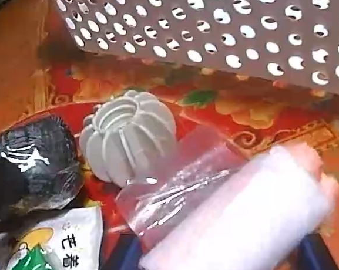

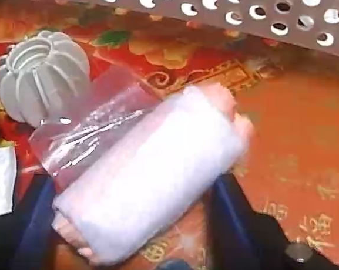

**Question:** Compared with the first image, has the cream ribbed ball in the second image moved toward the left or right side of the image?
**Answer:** left

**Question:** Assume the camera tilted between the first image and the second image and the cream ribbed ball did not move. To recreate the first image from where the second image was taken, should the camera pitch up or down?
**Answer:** up

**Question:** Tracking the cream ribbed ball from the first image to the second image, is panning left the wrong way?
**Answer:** no

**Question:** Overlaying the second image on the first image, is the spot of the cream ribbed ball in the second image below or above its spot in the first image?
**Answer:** above

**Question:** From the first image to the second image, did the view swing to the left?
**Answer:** no

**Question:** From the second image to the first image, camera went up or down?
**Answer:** up

